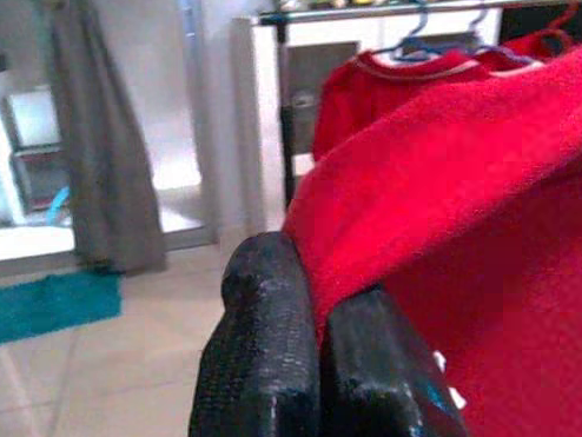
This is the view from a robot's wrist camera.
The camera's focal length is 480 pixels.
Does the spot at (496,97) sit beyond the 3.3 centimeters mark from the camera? Yep.
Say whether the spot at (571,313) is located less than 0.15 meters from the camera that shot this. Yep.
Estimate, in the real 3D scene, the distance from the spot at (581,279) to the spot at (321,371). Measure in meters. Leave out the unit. 0.069
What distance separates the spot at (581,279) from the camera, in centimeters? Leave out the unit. 10.3
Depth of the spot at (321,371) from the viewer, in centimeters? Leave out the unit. 6.5
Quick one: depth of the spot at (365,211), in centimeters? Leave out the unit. 7.8
